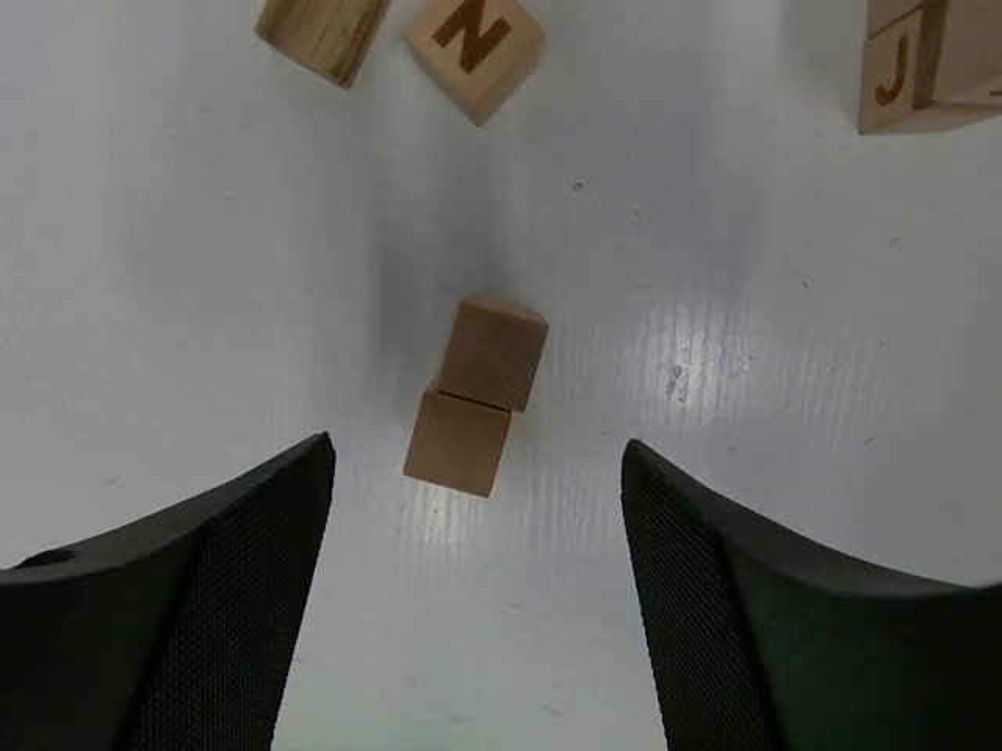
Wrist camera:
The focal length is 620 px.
object width the plain tan wooden cube @ (457,441): 1.1 inches
measured distance the light-tan wood block @ (478,47) to the plain tan wooden cube @ (457,441): 4.7 inches
the plain tan wooden cube @ (457,441) observed depth: 7.7 inches
